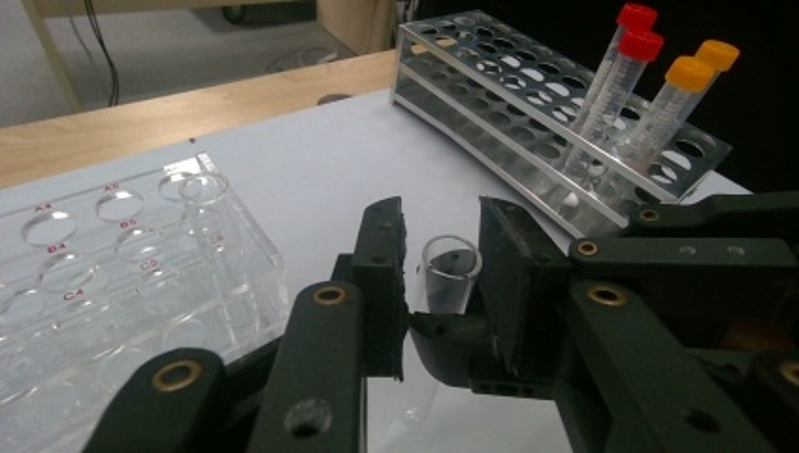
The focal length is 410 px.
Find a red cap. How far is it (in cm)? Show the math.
Pixel: (641, 42)
Edges: (623, 38), (659, 50)
Span in the image = √((659 - 623)² + (50 - 38)²) = 38 px
Real span ≈ 2.0 cm
Depth = focal length · real span / span in the image = 410 · 2.0 / 38 = 21.6 cm
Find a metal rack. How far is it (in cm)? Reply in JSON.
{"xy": [487, 83], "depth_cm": 29.8}
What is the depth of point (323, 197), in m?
0.290
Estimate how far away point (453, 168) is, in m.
0.336
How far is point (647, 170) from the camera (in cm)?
25.0
